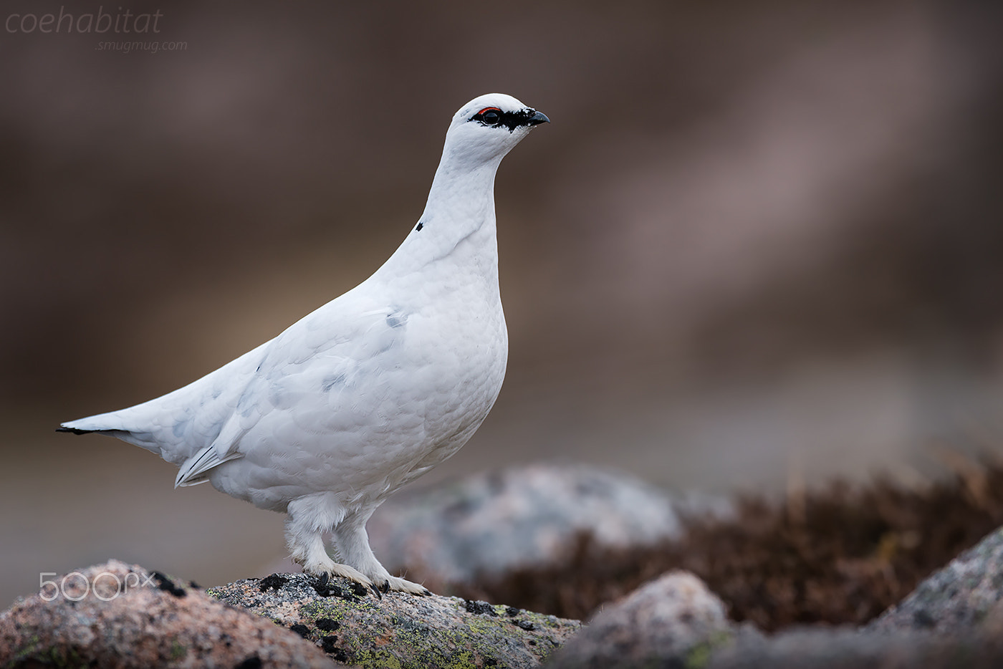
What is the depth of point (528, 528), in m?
9.735
